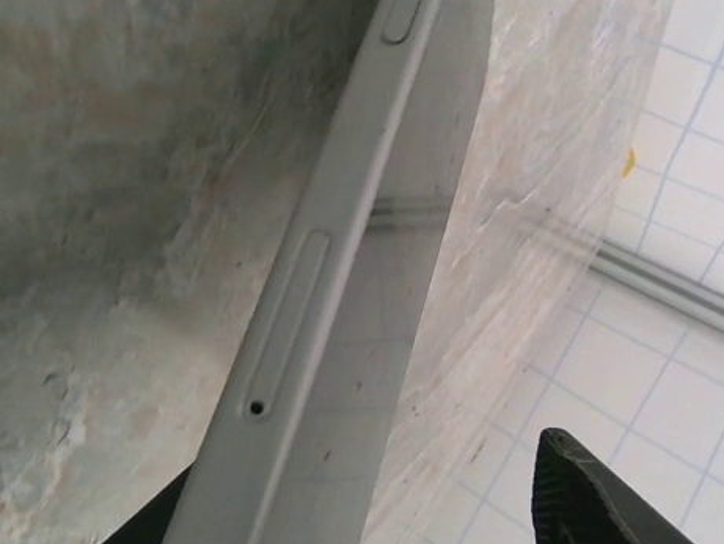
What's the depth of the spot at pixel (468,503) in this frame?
0.643 m.

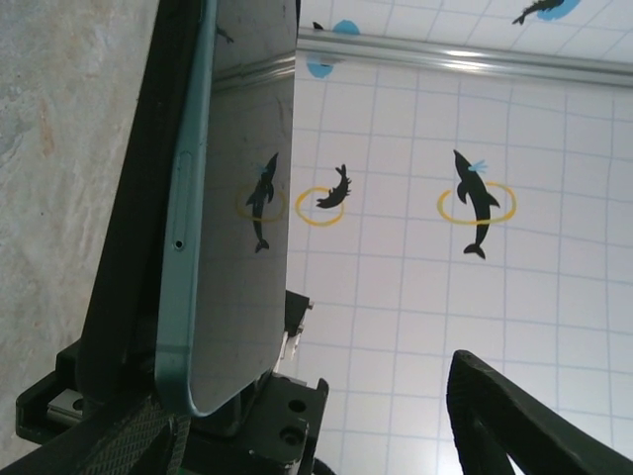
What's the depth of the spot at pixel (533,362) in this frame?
0.622 m.

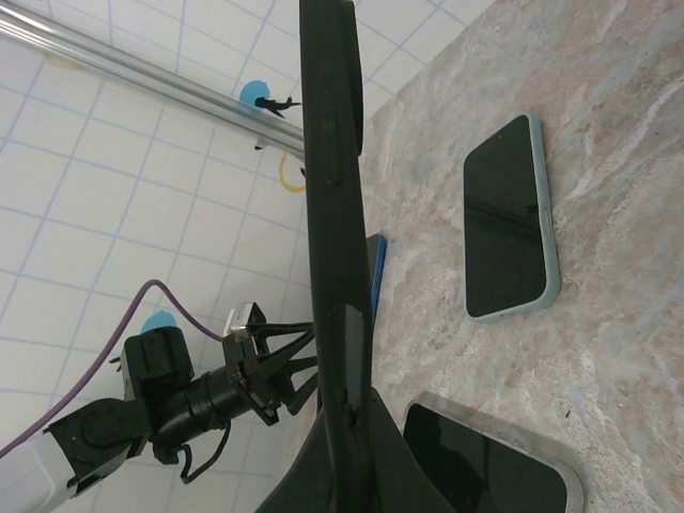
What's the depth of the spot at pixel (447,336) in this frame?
0.331 m.

